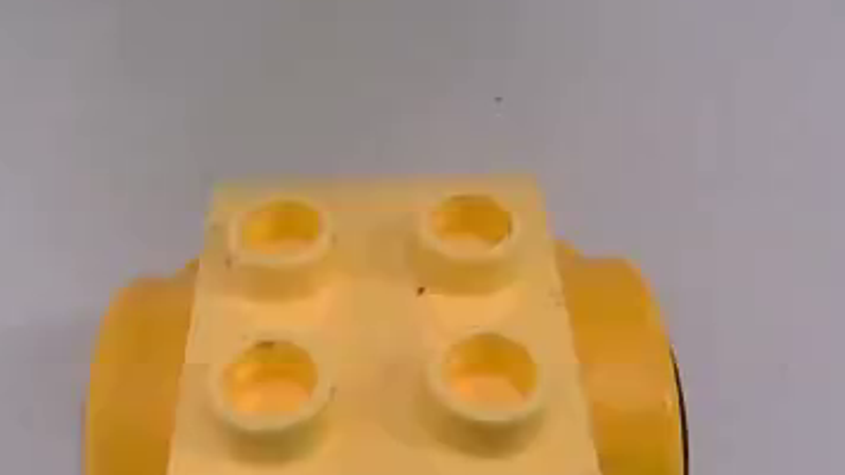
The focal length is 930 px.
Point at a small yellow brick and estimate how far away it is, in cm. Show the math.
Location: (383, 452)
Edges: (179, 401), (583, 394)
Size in pixels = sqrt((583 - 179)**2 + (401 - 394)**2) = 404 px
True size ~ 3.1 cm
Distance from the camera = focal length * true size / size in pixels = 930 * 3.1 / 404 = 7.1 cm
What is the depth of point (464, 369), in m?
0.07
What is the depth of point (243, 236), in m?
0.08
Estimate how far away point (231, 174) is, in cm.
14.7
